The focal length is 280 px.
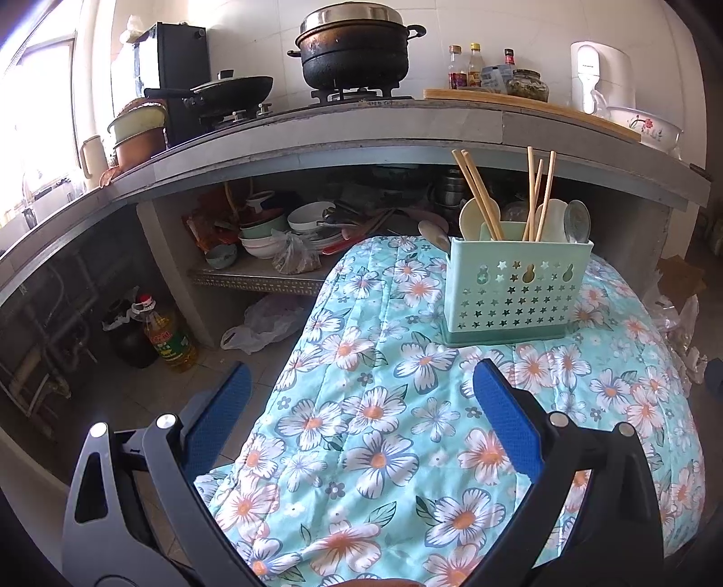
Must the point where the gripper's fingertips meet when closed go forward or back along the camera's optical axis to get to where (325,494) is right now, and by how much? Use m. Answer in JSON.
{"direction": "forward", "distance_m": 0.063}

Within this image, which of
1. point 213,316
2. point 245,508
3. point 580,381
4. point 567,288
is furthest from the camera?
point 213,316

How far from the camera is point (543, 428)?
2.46 inches

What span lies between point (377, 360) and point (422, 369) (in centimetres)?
5.5

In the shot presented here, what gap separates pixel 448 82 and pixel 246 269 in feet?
2.991

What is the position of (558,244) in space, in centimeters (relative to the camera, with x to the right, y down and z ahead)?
(21.4, -4.7, 24.7)

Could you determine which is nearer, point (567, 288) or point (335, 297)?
point (567, 288)

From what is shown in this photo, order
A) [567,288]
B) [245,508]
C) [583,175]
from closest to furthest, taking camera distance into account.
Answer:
[245,508], [567,288], [583,175]

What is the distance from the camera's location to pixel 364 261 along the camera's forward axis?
502mm

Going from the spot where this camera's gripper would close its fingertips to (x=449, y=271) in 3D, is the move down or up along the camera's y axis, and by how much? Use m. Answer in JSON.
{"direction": "up", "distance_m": 0.053}

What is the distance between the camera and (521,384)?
0.264 m

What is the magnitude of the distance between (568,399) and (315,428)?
28.4 cm

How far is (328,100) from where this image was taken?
643 millimetres

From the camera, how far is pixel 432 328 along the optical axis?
35.5 cm

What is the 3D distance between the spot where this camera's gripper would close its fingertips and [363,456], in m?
0.154

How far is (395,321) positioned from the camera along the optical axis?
0.364 meters

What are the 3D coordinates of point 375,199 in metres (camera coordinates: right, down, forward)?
(0.038, -0.276, 0.848)

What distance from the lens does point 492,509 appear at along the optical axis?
16.5 centimetres

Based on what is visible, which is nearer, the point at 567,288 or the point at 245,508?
the point at 245,508

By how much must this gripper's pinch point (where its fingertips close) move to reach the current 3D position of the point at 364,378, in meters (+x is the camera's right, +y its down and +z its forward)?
(0.002, 0.069, 0.174)

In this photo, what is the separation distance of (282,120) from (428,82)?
625 millimetres

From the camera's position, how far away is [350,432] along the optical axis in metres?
0.249

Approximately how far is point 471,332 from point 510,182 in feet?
2.397

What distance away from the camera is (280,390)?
1.001 feet

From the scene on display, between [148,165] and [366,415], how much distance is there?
787mm

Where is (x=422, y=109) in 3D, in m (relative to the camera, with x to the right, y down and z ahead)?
(0.092, -0.277, 0.361)

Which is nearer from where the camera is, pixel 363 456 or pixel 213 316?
pixel 363 456
